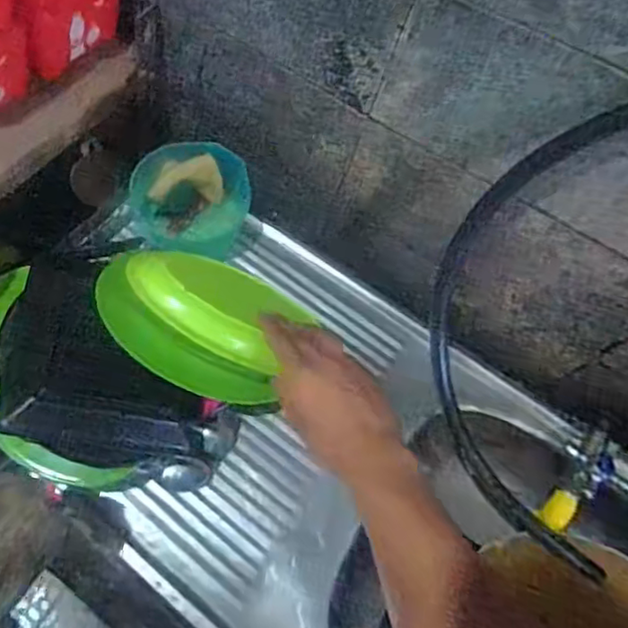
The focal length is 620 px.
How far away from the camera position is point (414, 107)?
553 mm

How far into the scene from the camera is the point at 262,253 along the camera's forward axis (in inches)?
31.13

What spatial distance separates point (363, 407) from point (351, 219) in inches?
9.92

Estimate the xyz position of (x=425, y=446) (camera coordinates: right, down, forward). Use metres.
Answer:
(0.122, 0.150, 0.823)

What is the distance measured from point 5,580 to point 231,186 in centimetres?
48.1

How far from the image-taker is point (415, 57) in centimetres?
51.0

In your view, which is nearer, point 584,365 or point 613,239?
point 613,239

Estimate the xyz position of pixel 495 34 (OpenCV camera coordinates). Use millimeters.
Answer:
(129, -207, 460)

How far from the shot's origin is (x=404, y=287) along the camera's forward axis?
2.412 feet

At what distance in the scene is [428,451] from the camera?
0.82 metres

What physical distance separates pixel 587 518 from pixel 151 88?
72.1cm

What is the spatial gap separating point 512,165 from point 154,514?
1.525 feet

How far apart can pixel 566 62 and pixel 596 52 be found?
0.02 meters

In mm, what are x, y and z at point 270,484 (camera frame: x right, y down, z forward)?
(-53, 170, 678)

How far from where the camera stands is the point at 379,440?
1.799 feet

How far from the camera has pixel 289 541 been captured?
0.66 metres

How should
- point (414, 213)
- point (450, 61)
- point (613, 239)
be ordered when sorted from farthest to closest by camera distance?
1. point (414, 213)
2. point (613, 239)
3. point (450, 61)

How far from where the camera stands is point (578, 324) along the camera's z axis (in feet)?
2.22

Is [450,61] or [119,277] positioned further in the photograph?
[119,277]

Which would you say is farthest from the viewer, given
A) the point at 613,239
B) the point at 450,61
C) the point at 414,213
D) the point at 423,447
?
the point at 423,447

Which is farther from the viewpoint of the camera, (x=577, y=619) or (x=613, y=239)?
(x=577, y=619)

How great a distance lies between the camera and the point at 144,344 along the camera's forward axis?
0.61 m

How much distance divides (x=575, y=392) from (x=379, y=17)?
456mm
